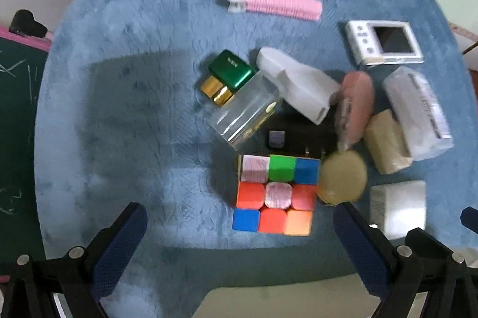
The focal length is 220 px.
- true width of the multicoloured puzzle cube at x=276, y=194: 2 inches
- distance camera to the multicoloured puzzle cube at x=276, y=194: 6 inches
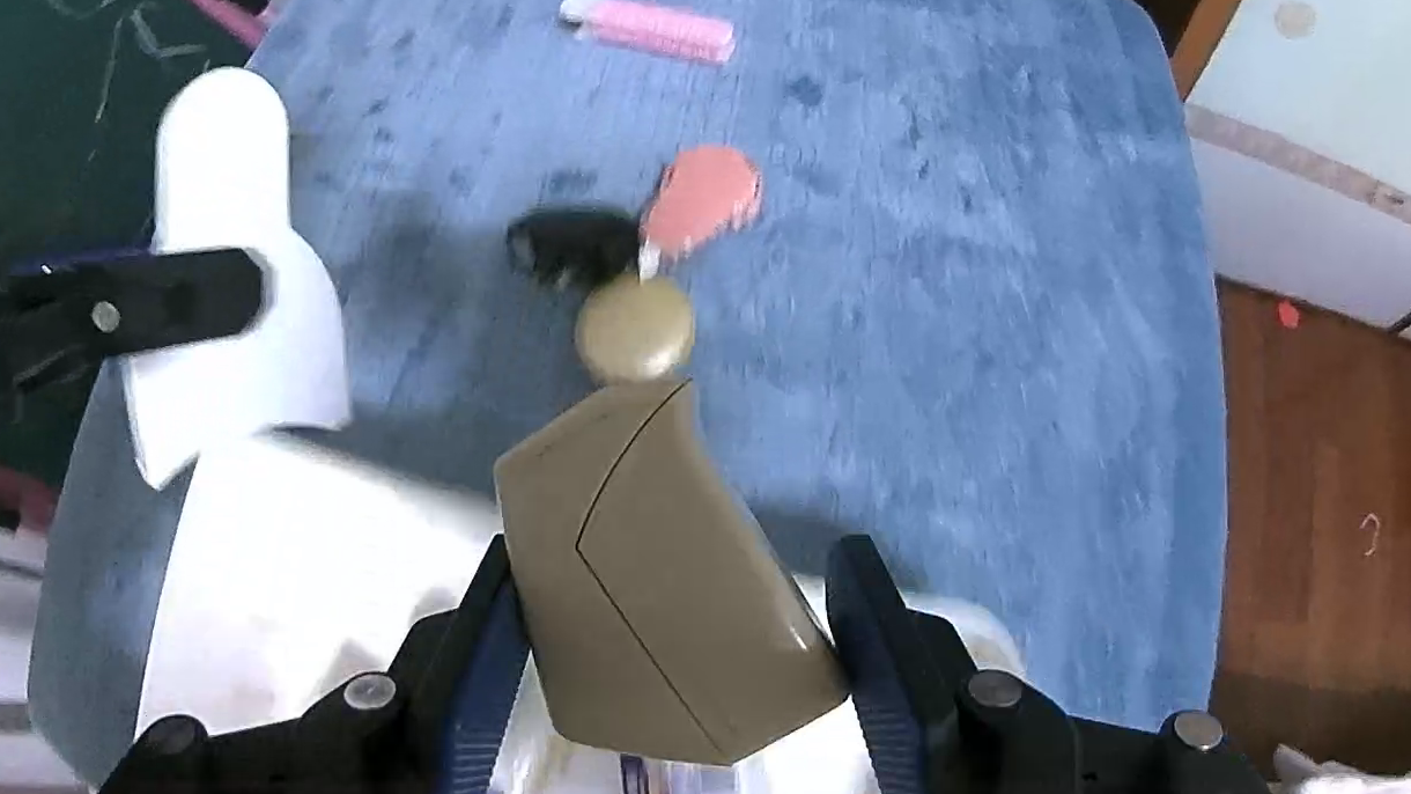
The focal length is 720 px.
- distance camera to the tan wedge-shaped block at x=664, y=581: 4 inches
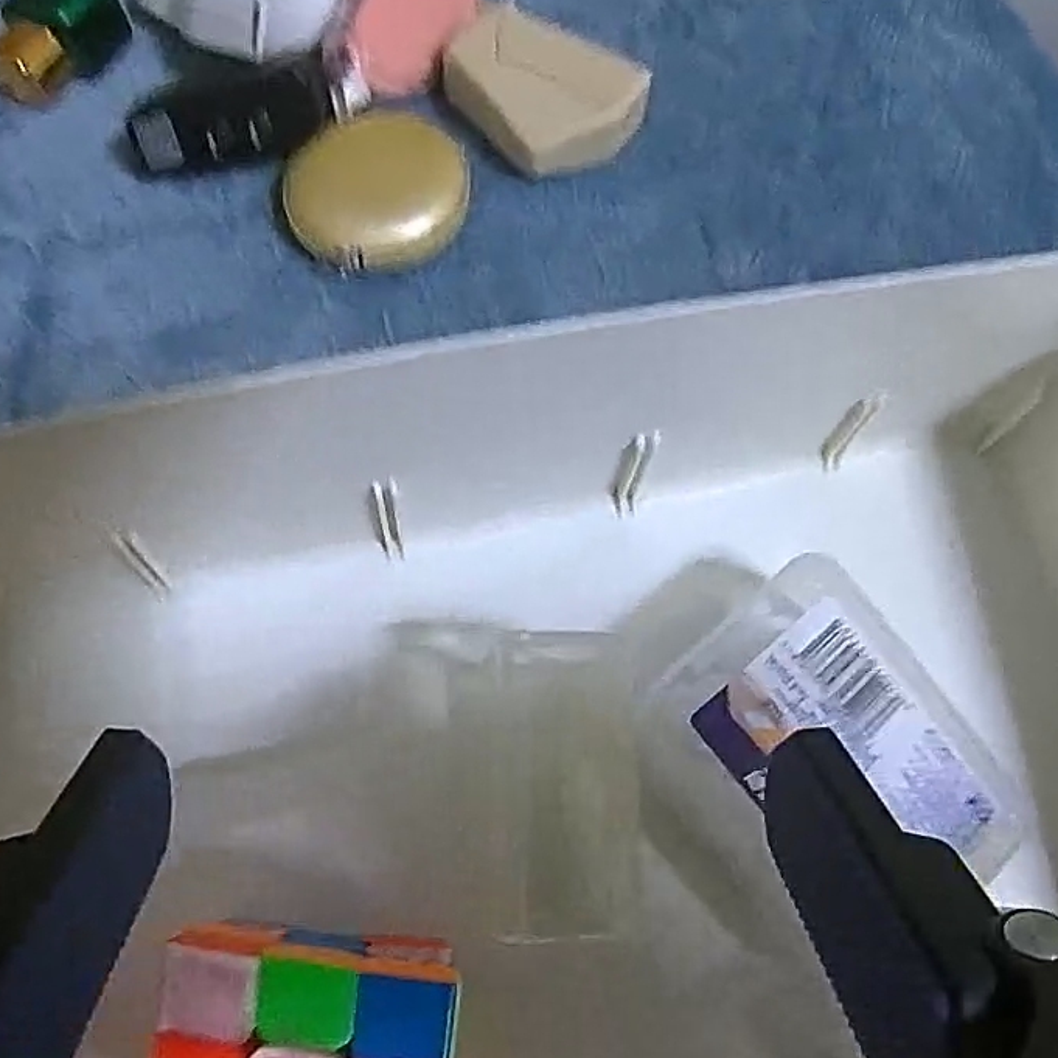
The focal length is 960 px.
- distance camera to the pink octagonal case at x=406, y=8: 11 inches
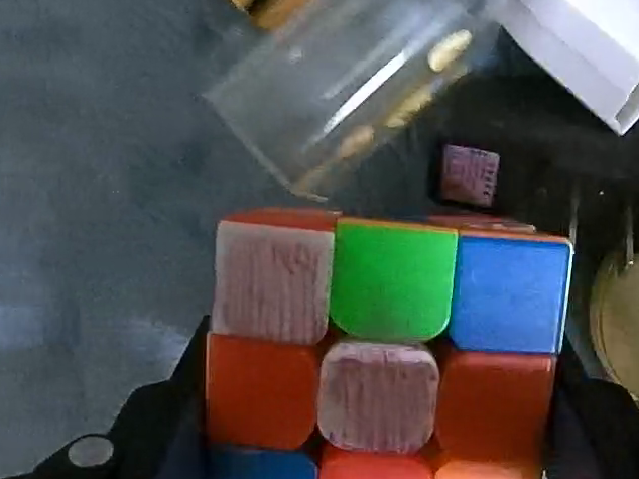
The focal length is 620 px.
- distance camera to the puzzle cube at x=388, y=374: 3 inches
